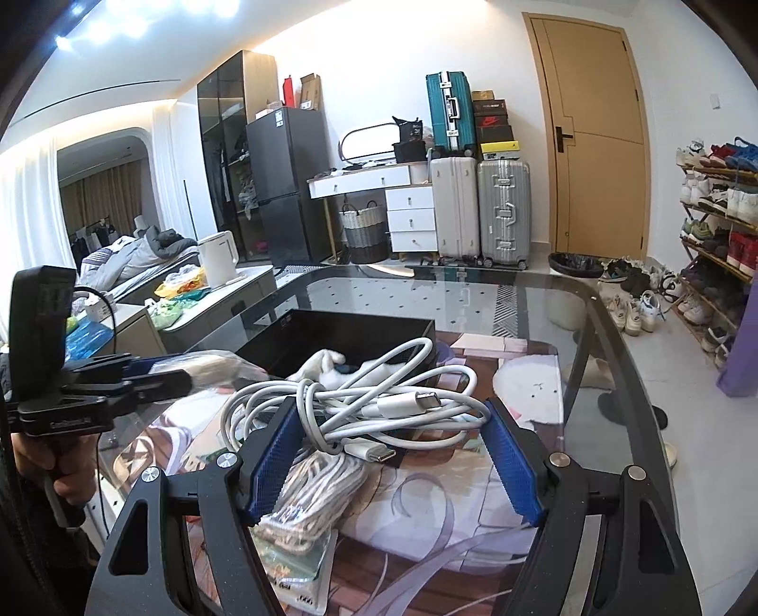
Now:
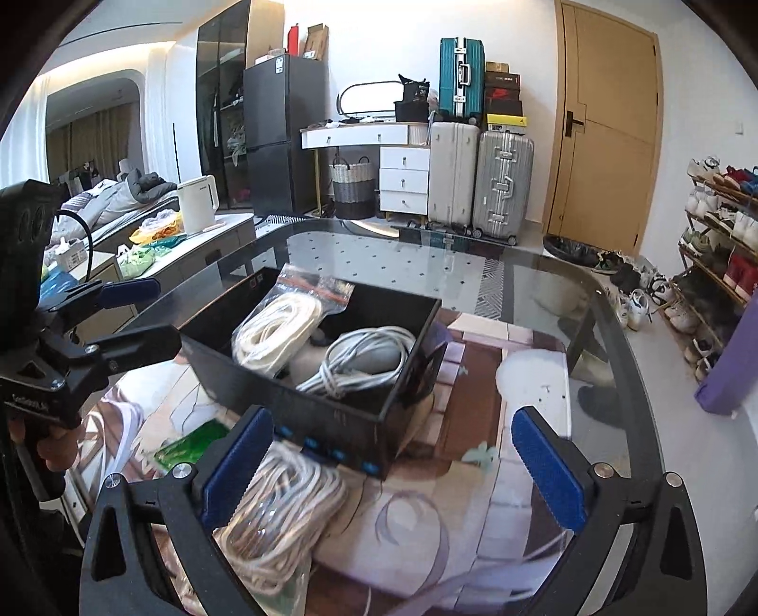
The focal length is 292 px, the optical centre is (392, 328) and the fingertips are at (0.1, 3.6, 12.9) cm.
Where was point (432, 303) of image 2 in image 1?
[427, 323]
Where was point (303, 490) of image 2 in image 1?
[330, 471]
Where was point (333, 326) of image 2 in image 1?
[353, 356]
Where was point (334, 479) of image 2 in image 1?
[356, 463]
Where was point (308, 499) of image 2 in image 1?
[334, 477]
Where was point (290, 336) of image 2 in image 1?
[318, 363]
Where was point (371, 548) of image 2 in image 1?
[388, 521]
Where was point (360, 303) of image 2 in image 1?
[373, 333]
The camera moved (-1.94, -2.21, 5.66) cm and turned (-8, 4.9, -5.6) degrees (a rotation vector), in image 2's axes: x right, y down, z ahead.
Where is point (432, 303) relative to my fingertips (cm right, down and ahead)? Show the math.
Same point in image 1: (427, 323)
Lens distortion: small
Without the rotation = (427, 323) rotated by (8, -4.9, 5.6) degrees = (404, 284)
Parallax in x = 404 - 432 = -28 px
Pixels from centre = 404 - 392 = 12 px
Depth = (focal length * move right - pixels from centre * move ahead) / parallax = (292 * (-1.94) - 12 * 5.66) / (-28) = (-566.48 - 67.92) / (-28) = -634.4 / (-28) = 22.7 cm
Right of the camera = (x - centre x) * depth / focal length = (432 - 392) * 22.7 / 292 = 3.1 cm
Down from the camera = (y - centre y) * depth / focal length = (303 - 328) * 22.7 / 292 = -1.9 cm
Offset = (right, down, depth) - fingertips = (3.1, -1.9, 22.7) - (0.1, 3.6, 12.9) = (3.0, -5.5, 9.8) cm
Between the fingers? no
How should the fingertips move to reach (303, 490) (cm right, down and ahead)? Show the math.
Same point in image 1: (330, 471)
Lens distortion: too large to triangulate
Depth by eye: about 14.8 cm
Right of the camera: about -5.3 cm
Down from the camera: about 9.6 cm
Offset = (right, down, depth) - fingertips = (-5.3, 9.6, 14.8) - (0.1, 3.6, 12.9) = (-5.4, 6.0, 1.9) cm
Between the fingers? no
